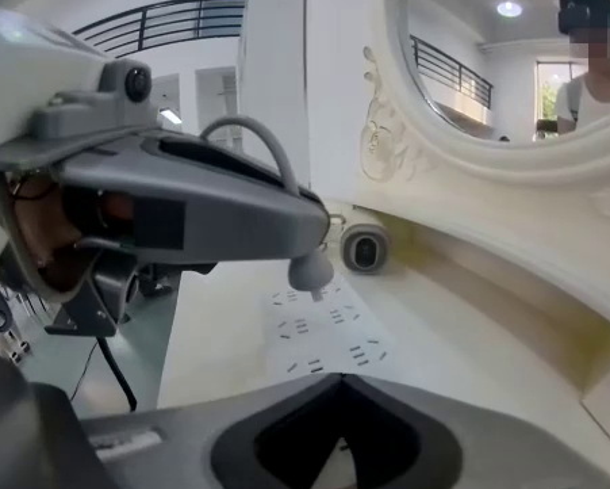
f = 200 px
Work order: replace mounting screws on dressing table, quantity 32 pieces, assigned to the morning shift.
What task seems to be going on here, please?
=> A robot arm appears to be working with items on a white table in front of a mirror.
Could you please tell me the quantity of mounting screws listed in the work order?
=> 32 pieces
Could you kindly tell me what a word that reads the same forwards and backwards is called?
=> It is called a palindrome.
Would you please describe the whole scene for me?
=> A gray robot arm reaches over a white tabletop that has a sheet with small dark marks on it and a rounded gray object standing near the back. An ornate white-framed mirror stands over the table and reflects a person and part of the room. Black railings are visible on an upper level in the background.
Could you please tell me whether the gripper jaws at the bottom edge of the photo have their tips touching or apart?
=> Touching
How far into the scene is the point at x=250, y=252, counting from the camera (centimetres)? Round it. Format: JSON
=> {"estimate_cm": 8}
